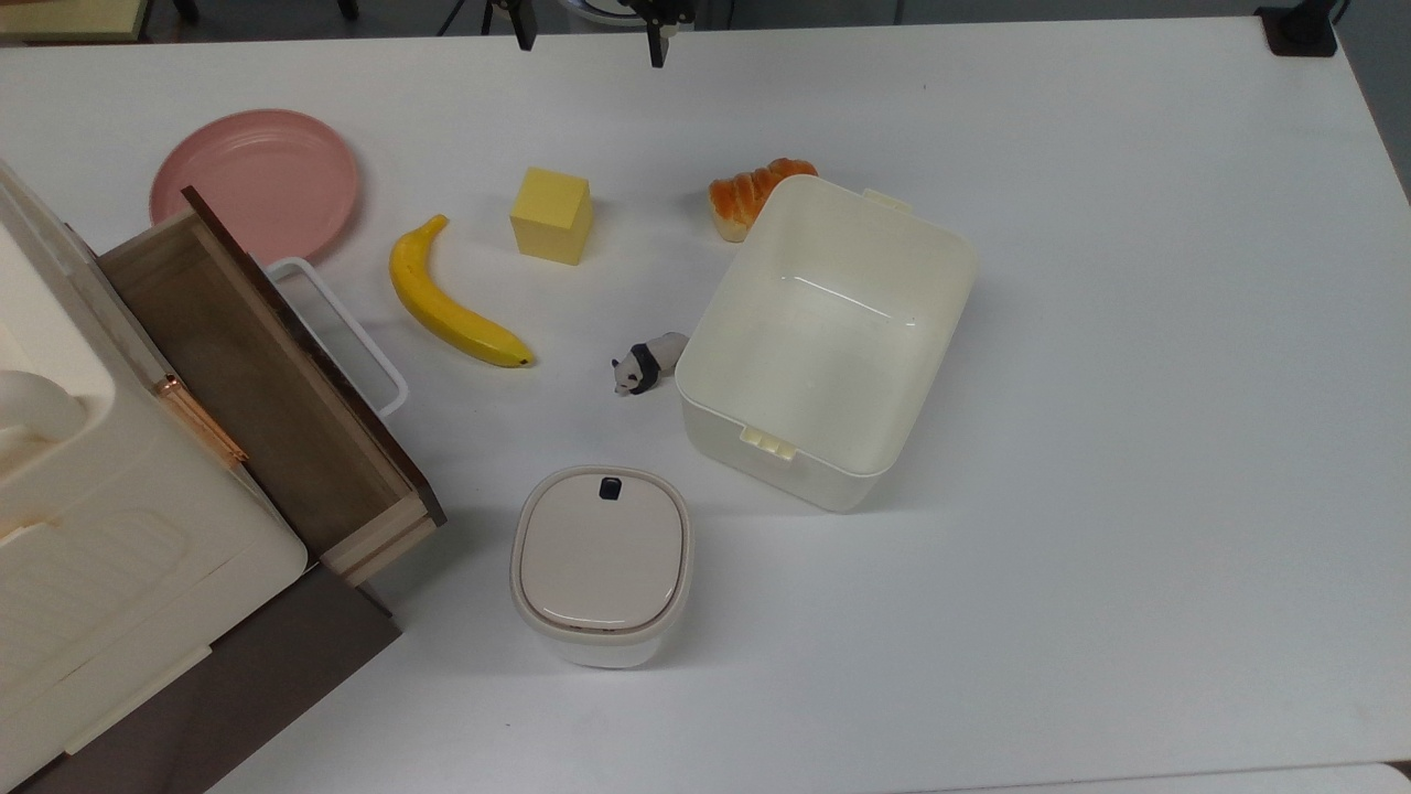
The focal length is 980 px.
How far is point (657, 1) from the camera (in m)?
0.620
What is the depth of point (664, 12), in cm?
61.9
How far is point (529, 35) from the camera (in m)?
0.666
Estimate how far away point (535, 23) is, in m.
0.674
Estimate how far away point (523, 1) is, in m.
0.643
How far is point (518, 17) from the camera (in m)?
0.647
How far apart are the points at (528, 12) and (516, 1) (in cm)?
2.5
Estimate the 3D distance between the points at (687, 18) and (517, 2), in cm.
11.6
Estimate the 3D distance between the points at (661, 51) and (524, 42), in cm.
9.6
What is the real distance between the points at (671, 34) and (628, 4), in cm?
4.8
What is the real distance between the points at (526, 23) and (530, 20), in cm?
0.9
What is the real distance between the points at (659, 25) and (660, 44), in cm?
2.4
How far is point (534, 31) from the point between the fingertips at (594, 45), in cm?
4.3
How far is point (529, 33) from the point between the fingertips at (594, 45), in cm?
4.4
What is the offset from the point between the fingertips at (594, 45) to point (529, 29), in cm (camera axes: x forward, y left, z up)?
-0.8, 4.3, 0.8
